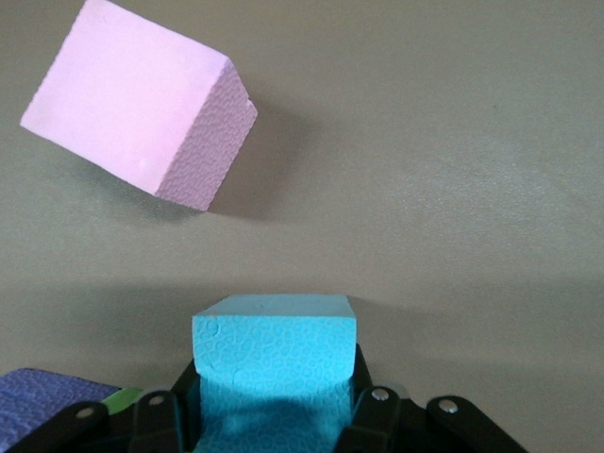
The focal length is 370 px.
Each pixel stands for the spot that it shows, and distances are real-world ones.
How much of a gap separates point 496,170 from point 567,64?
65mm

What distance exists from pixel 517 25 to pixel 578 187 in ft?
0.290

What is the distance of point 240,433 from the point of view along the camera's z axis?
12.3cm

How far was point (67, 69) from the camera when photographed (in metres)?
0.140

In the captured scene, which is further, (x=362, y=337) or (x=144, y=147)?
(x=362, y=337)

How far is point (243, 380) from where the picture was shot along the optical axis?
0.126 metres

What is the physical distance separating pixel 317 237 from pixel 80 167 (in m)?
0.136

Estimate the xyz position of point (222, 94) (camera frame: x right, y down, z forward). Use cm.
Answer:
(-3.3, -5.3, 14.5)

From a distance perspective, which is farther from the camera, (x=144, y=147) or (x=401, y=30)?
(x=401, y=30)

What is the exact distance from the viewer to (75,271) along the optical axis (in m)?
0.196

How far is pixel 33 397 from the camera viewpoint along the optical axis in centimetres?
17.5

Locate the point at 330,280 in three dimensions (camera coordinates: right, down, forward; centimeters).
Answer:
(1.3, 2.6, 18.4)

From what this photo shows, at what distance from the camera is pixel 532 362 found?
176 mm

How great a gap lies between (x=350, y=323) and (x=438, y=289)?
75 mm

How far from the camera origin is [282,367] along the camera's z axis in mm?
125

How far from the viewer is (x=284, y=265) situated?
18.5cm

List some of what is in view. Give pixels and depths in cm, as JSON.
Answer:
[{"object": "blue block", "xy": [275, 354], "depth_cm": 12.6}]
